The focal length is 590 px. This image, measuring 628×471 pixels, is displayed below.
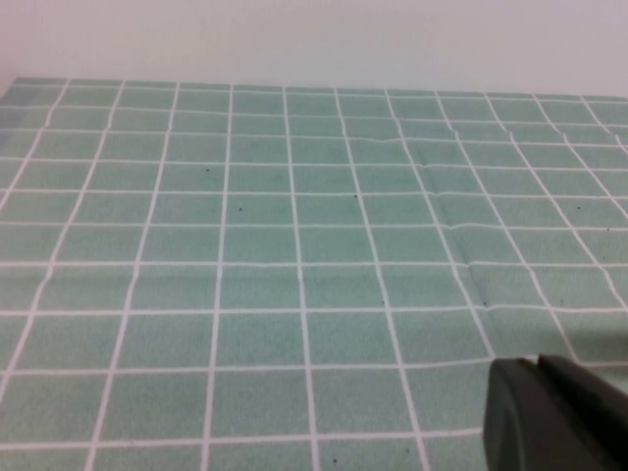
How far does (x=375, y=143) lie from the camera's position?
49.3cm

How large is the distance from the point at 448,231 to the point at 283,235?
0.113 meters

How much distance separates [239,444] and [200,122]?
0.310m

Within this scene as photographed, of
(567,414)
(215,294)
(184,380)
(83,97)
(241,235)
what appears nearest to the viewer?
(567,414)

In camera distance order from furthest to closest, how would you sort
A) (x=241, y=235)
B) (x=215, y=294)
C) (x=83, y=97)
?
(x=83, y=97), (x=241, y=235), (x=215, y=294)

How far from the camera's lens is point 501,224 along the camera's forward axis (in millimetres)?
413

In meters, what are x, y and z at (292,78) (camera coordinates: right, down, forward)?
(-0.017, -0.155, 0.558)

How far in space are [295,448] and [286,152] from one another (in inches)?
10.36

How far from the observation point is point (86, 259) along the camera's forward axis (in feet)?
1.174

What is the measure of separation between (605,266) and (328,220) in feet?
0.594

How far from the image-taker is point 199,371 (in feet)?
0.979

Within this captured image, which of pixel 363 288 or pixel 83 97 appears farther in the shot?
pixel 83 97

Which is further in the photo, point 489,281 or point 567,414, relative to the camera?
point 489,281

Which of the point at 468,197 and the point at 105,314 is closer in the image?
the point at 105,314

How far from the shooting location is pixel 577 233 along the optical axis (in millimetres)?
410

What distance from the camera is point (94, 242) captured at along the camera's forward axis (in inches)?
14.59

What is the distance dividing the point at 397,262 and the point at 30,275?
21.9 cm

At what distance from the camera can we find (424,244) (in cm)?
38.9

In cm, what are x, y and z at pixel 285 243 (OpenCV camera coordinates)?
(-1.7, 0.0, 38.2)

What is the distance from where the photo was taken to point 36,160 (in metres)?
0.439

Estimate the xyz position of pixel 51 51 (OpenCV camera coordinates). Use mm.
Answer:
(-229, -170, 528)

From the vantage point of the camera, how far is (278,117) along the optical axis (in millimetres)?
517

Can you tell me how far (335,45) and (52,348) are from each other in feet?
1.201
